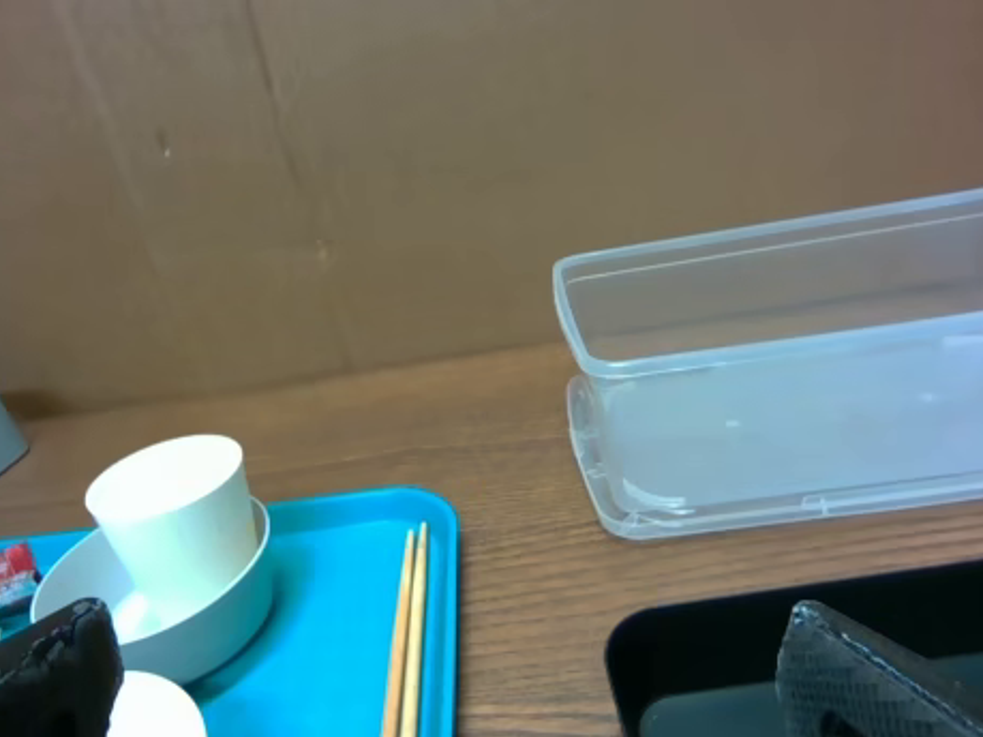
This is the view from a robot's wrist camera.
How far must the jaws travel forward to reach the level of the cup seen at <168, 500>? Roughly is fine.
~8 inches.
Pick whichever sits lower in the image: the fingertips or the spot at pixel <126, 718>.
The spot at pixel <126, 718>.
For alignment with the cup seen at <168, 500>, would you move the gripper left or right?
Left.
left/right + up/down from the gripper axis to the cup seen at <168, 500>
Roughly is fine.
Left: 5 inches / down: 5 inches.
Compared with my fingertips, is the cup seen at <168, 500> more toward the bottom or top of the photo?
Top.
